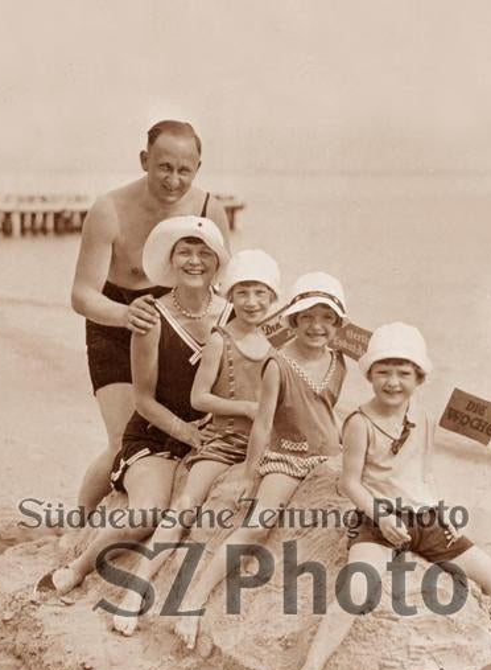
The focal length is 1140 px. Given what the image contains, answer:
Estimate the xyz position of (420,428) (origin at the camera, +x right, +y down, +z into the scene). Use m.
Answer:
(0.54, 0.29, 3.51)

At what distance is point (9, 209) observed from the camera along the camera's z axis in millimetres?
21238

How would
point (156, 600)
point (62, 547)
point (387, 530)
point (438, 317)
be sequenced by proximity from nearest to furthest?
1. point (387, 530)
2. point (156, 600)
3. point (62, 547)
4. point (438, 317)

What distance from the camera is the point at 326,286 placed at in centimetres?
371

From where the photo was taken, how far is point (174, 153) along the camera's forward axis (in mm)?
4174

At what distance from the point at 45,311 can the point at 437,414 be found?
6.02m

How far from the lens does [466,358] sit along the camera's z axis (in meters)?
12.9

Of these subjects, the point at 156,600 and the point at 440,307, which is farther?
the point at 440,307

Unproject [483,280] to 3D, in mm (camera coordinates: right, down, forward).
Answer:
(4038, -915, 19400)

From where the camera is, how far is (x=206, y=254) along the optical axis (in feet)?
13.4

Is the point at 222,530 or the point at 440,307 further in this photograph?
the point at 440,307

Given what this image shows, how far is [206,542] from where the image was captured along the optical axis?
159 inches

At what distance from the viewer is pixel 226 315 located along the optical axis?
4.13 m

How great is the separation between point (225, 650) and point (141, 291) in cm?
154

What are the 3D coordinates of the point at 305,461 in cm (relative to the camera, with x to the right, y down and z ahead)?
(20, 43, 383)

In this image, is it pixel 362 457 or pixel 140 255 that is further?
pixel 140 255

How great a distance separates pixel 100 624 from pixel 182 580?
36 cm

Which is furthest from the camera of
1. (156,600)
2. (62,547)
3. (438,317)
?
(438,317)

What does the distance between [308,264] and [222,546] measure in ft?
58.4

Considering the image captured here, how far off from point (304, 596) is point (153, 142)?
1.73 meters

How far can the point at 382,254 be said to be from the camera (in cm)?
2294

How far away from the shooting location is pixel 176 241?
4074 millimetres

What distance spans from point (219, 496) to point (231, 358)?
507 mm
